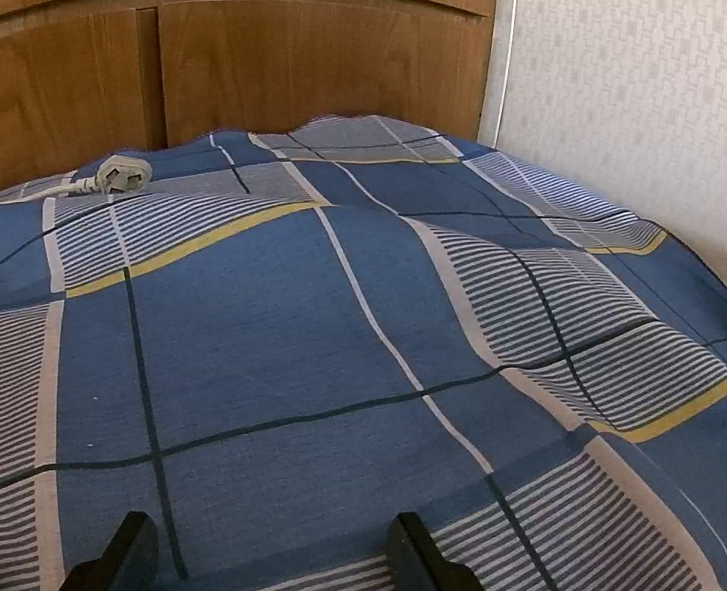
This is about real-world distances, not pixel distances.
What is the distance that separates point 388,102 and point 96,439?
460 mm

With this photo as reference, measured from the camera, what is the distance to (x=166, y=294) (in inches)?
7.37

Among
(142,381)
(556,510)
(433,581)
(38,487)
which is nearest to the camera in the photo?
(433,581)

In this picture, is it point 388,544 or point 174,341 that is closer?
point 388,544

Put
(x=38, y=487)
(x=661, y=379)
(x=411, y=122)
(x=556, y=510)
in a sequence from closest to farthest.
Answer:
(x=38, y=487) < (x=556, y=510) < (x=661, y=379) < (x=411, y=122)

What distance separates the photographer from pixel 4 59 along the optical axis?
262 mm

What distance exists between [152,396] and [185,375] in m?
0.015

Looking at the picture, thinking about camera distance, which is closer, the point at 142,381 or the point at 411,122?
the point at 142,381

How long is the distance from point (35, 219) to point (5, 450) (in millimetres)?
152

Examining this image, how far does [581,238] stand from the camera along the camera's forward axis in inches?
12.97

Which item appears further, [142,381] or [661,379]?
[661,379]

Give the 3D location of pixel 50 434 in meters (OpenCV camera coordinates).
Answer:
(-0.102, 0.042, 0.117)

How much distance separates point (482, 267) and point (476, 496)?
106 mm

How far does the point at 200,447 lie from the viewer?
126mm

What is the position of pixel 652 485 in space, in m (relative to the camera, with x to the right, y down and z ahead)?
(0.097, 0.052, 0.116)

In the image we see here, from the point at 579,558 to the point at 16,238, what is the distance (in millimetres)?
296

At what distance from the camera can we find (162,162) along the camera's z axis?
346 mm

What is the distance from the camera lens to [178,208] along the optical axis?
0.210m

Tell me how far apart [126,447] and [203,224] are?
118 mm

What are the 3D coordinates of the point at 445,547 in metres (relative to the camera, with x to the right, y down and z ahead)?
(0.026, 0.067, 0.111)

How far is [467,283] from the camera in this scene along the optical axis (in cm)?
19.9

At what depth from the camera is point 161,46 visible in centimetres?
33.8

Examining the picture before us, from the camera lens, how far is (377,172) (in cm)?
35.6
